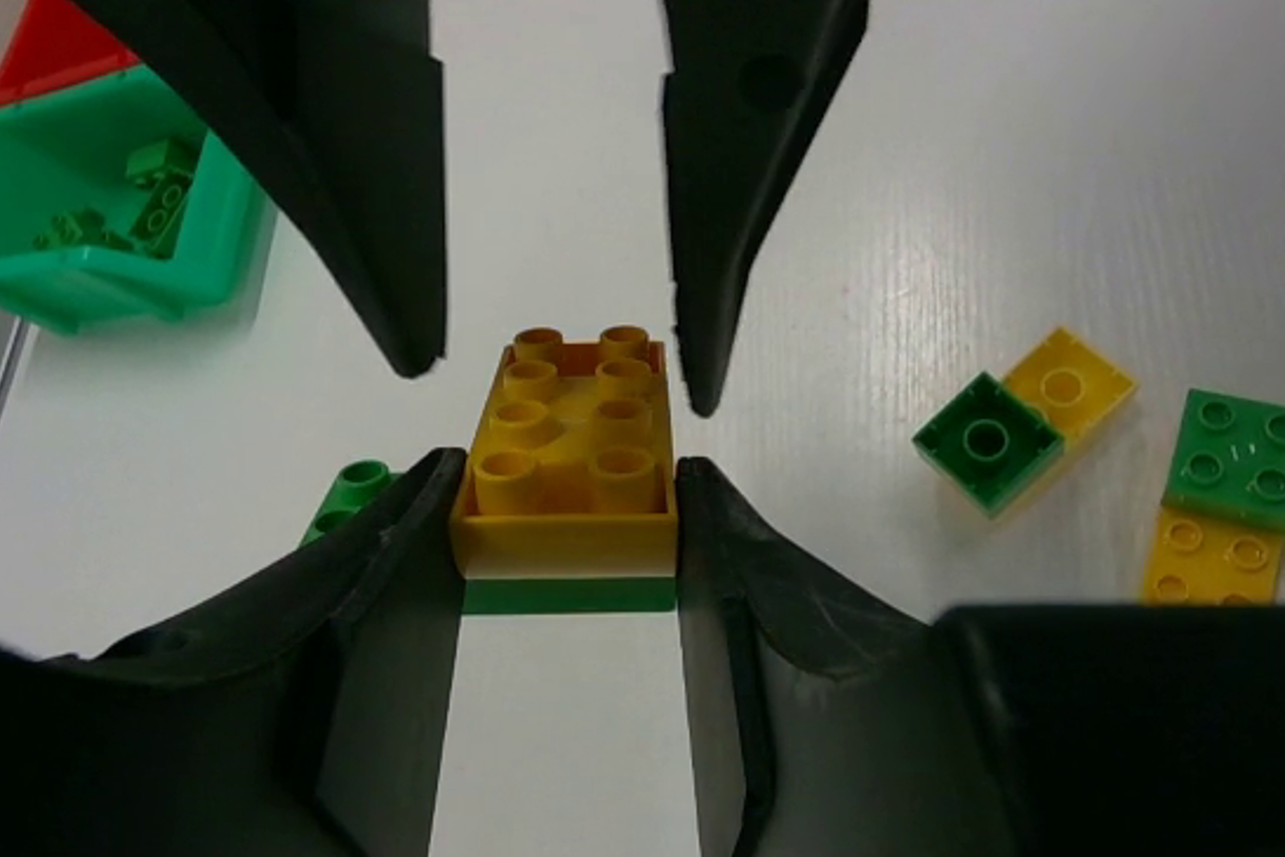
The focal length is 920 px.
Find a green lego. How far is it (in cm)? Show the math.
Position in the image: (987, 439)
Endpoints: (950, 403), (1030, 483)
Span in pixels = sqrt((1030 - 950)**2 + (483 - 403)**2) = 113 px
Actual span ~ 3.4 cm
Distance = focal length * actual span / span in pixels = 920 * 3.4 / 113 = 27.7 cm
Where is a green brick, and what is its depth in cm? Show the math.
Position in the image: (1243, 457)
Endpoints: (1231, 519), (1255, 401)
Span in pixels = sqrt((1255 - 1231)**2 + (519 - 401)**2) = 120 px
Actual span ~ 3.4 cm
Distance = focal length * actual span / span in pixels = 920 * 3.4 / 120 = 26.1 cm
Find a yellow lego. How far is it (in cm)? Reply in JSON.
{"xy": [1206, 561], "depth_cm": 26.2}
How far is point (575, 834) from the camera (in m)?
0.326
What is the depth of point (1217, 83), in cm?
32.5
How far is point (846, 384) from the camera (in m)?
0.343
